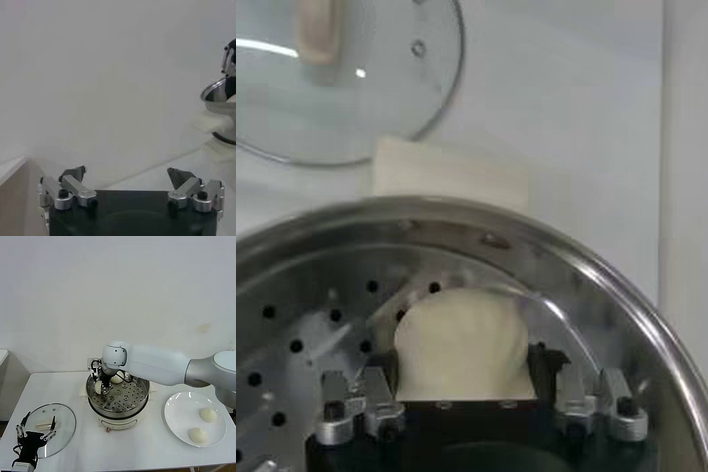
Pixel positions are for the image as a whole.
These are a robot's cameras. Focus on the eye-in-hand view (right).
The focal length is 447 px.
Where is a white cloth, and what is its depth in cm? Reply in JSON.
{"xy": [449, 173], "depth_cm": 21.0}
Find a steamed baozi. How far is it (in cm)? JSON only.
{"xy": [460, 349], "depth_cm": 22.5}
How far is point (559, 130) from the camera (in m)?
0.463
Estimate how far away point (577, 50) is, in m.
0.486
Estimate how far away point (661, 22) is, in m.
0.526
